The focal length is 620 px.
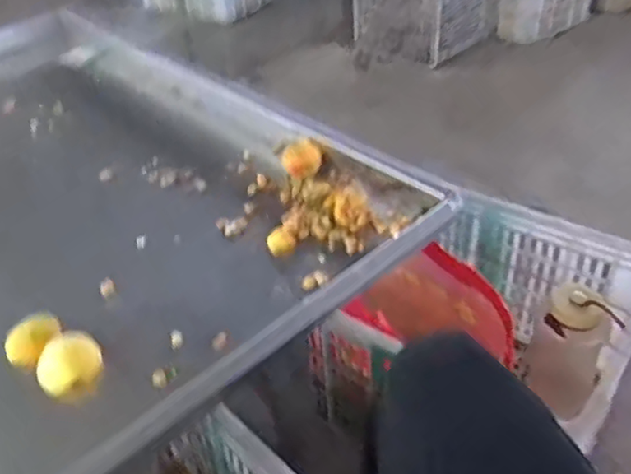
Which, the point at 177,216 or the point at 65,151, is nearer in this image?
the point at 177,216

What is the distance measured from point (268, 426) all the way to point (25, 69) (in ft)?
2.786

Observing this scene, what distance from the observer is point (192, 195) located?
836mm

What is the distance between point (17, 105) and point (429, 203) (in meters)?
0.729

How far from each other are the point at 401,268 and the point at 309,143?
0.311 m

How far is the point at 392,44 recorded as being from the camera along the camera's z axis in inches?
78.72

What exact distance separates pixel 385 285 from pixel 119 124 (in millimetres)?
528

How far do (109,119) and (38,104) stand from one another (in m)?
0.139

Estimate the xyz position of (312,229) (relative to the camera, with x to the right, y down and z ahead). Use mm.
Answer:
(-5, -10, 771)

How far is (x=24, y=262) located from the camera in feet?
2.723

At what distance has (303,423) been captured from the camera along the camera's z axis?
0.822 metres

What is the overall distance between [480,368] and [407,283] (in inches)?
22.13

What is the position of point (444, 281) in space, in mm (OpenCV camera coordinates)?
(206, 71, 1023)

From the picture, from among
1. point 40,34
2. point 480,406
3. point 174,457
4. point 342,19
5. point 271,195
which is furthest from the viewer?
point 342,19

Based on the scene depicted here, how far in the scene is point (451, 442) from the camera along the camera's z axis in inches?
20.29

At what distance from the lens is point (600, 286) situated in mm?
962

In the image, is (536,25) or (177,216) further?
(536,25)

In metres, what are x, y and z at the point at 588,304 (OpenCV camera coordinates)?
(0.351, 0.087, 0.841)

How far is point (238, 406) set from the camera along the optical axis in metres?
0.831

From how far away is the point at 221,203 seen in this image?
31.98 inches

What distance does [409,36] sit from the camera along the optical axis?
1941mm

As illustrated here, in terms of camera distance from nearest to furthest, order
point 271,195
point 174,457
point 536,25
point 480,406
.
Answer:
point 480,406, point 271,195, point 174,457, point 536,25

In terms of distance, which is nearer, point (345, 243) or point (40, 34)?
point (345, 243)
